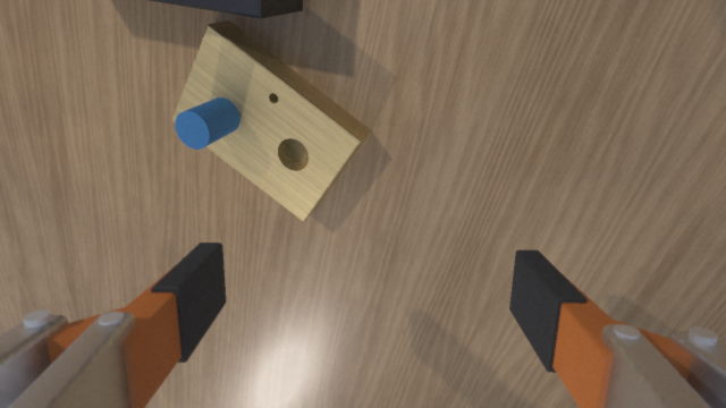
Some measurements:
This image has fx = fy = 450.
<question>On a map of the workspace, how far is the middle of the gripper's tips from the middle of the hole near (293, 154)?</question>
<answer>about 51 mm</answer>
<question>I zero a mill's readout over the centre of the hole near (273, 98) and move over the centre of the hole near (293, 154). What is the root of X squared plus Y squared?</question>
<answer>about 24 mm</answer>
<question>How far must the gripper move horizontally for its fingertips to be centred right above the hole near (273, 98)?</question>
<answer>about 68 mm</answer>
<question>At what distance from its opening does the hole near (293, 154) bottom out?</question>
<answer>about 9 mm</answer>
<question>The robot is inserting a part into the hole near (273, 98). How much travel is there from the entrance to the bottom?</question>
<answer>about 5 mm</answer>
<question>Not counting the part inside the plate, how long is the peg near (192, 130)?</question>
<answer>about 21 mm</answer>
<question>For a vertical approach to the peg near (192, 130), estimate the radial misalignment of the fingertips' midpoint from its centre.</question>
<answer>about 85 mm</answer>
